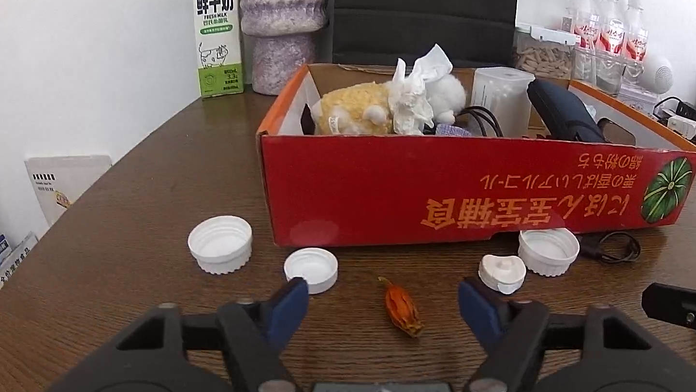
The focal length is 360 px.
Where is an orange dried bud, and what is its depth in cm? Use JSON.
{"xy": [402, 305], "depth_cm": 17.3}
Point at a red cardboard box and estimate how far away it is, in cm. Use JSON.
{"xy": [435, 190], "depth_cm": 19.5}
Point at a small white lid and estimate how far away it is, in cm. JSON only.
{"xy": [501, 273], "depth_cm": 19.4}
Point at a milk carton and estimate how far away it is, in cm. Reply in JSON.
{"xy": [218, 26], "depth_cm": 46.3}
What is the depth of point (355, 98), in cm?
24.6
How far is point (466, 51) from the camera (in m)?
0.47
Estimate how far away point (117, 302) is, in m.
0.17
